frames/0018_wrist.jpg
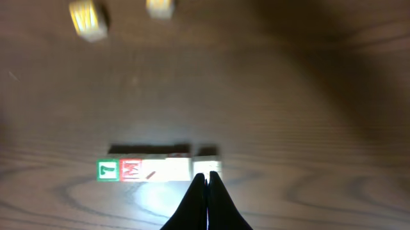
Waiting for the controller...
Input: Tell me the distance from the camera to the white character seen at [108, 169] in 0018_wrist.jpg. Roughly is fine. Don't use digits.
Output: twenty-seven centimetres
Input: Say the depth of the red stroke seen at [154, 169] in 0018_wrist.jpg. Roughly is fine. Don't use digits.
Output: twenty-seven centimetres
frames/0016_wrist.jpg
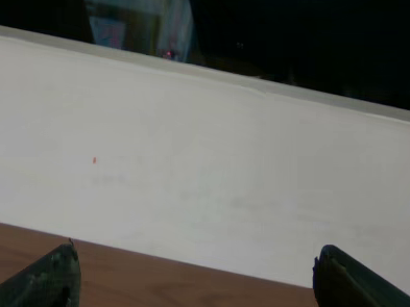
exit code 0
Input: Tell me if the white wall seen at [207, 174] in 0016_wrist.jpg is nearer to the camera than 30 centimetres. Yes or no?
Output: no
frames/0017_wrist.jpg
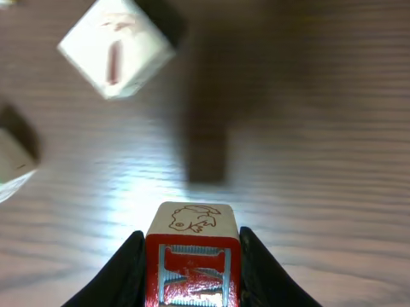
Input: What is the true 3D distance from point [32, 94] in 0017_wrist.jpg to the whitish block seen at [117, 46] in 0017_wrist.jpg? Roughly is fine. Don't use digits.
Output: seven centimetres
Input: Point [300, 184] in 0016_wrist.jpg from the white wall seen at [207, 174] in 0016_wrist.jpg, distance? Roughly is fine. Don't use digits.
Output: seventeen centimetres
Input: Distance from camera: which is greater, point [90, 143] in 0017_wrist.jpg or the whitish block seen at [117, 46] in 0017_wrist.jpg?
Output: point [90, 143] in 0017_wrist.jpg
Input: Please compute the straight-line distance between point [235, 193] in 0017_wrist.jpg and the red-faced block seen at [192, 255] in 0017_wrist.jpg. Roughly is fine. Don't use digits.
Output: seven centimetres
